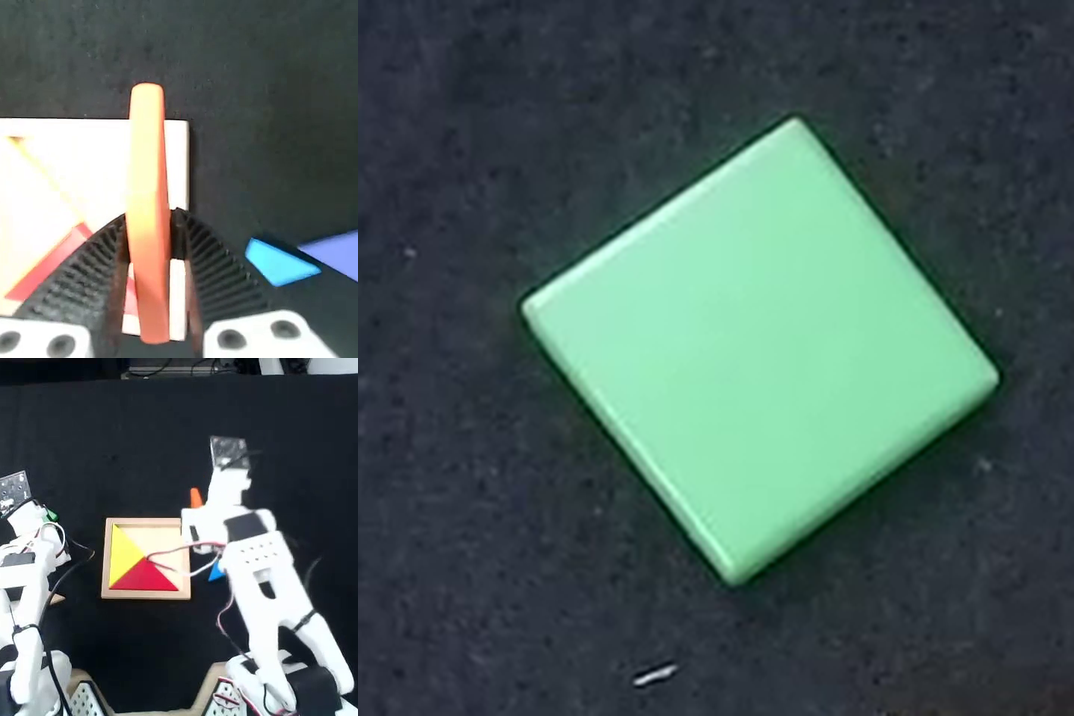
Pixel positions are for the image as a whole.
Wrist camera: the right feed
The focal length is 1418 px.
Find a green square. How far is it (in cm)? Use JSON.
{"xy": [762, 345], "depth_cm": 14.4}
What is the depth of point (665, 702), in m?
0.146
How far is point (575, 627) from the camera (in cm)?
14.6
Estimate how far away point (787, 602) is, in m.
0.148
